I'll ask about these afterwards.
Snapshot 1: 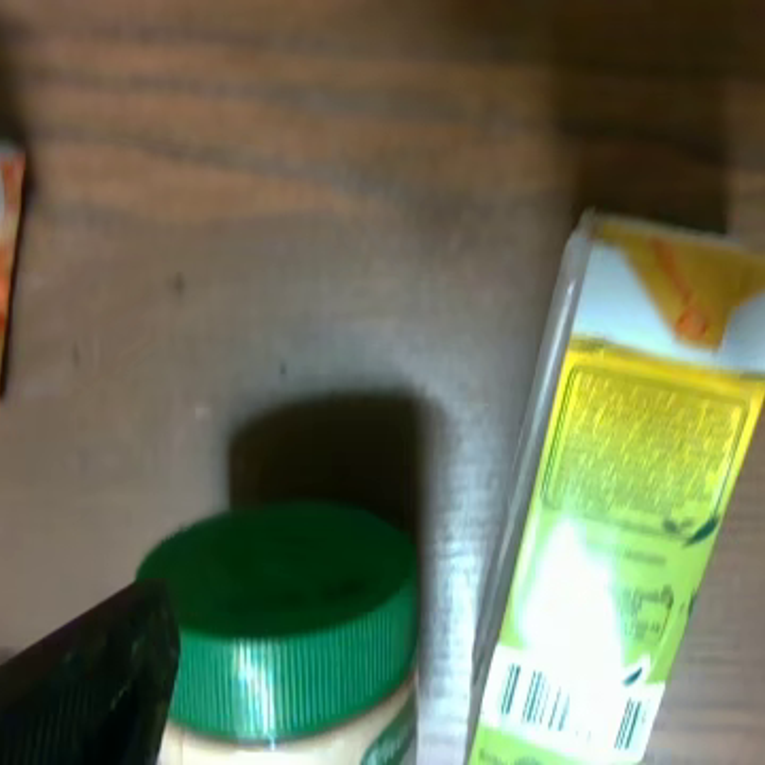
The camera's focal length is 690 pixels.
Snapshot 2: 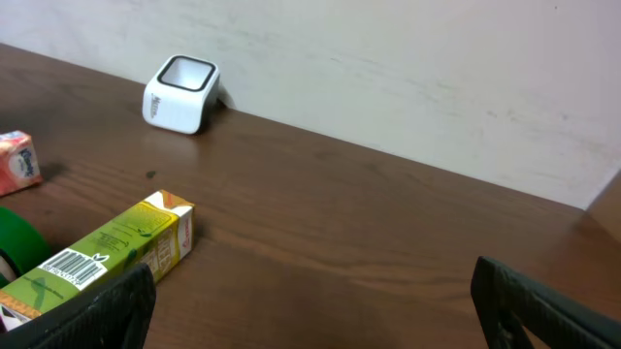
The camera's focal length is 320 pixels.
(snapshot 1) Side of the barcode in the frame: right.
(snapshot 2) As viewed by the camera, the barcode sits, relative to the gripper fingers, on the left.
